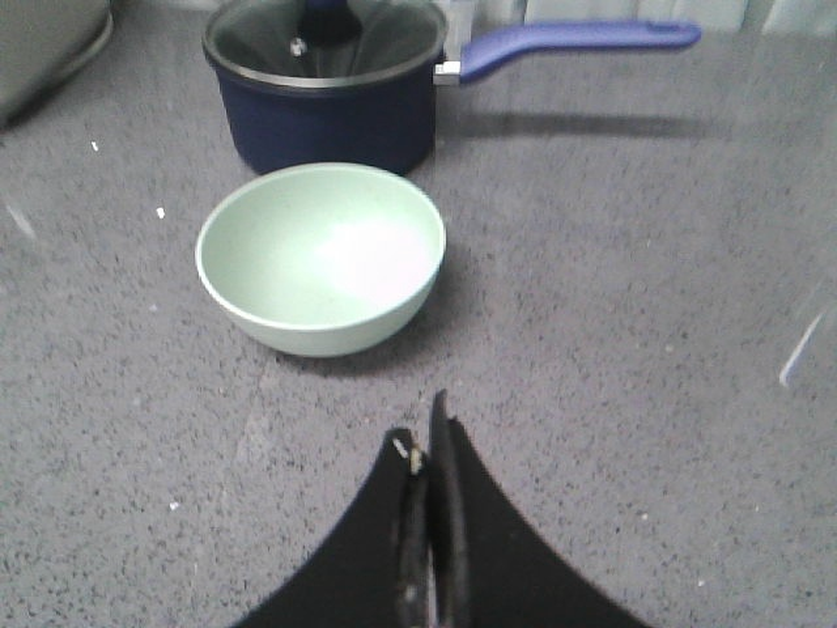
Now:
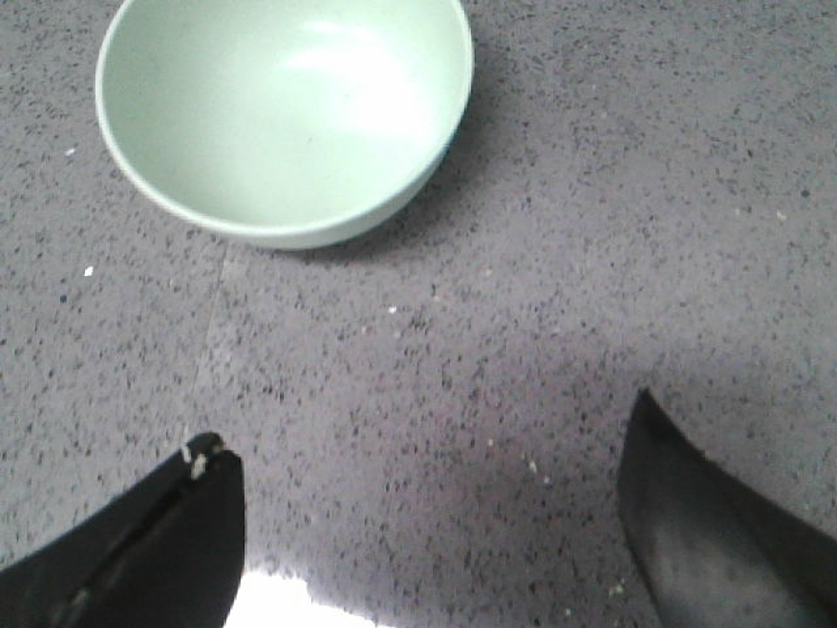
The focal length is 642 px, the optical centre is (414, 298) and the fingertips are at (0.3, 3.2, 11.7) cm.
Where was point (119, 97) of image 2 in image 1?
[209, 258]
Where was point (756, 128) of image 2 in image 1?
[645, 296]
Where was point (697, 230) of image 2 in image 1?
[610, 357]
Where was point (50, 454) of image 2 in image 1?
[111, 511]
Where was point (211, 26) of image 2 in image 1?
[269, 227]
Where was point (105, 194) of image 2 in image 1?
[177, 334]
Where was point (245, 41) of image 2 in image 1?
[290, 237]
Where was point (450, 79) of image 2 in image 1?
[430, 241]
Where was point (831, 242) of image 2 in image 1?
[706, 365]
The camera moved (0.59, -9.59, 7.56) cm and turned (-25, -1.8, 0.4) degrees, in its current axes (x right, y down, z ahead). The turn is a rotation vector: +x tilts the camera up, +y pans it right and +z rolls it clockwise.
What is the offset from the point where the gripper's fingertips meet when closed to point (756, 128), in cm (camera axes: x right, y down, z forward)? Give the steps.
Same point in image 1: (645, 296)
Lens distortion: small
With the camera's turn undone = (645, 296) rotated by (25, 1.8, -0.4) degrees = (693, -8)
Parallax in y = -8 - 128 = -136 px
Pixels from centre = -8 - 298 = -306 px
Depth = (focal length * move down - pixels from centre * move ahead) / parallax = (642 * (-9.59) - (-306) * 7.56) / (-136) = (-6156.78 - (-2313.36)) / (-136) = -3843.42 / (-136) = 28.3 cm
Right of the camera ~ 14.9 cm
Down from the camera ~ -7.4 cm
Offset = (right, down, depth) - fingertips = (14.9, -7.4, 28.3) - (0.3, 3.2, 11.7) = (14.6, -10.6, 16.6) cm
Would the fingertips close on that exact spot? no
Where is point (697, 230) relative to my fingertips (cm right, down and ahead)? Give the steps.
Same point in image 1: (610, 357)
Lens distortion: small
With the camera's turn undone = (610, 357) rotated by (25, 1.8, -0.4) degrees = (644, 65)
Parallax in y = 65 - 230 = -165 px
Pixels from centre = 65 - 298 = -233 px
Depth = (focal length * move down - pixels from centre * move ahead) / parallax = (642 * (-9.59) - (-233) * 7.56) / (-165) = (-6156.78 - (-1761.48)) / (-165) = -4395.3 / (-165) = 26.6 cm
Right of the camera = (x - centre x) * depth / focal length = (697 - 414) * 26.6 / 642 = 11.7 cm
Down from the camera = (y - centre y) * depth / focal length = (230 - 298) * 26.6 / 642 = -2.8 cm
Offset = (right, down, depth) - fingertips = (11.7, -2.8, 26.6) - (0.3, 3.2, 11.7) = (11.4, -6.0, 14.9) cm
Would the fingertips close on that exact spot? no
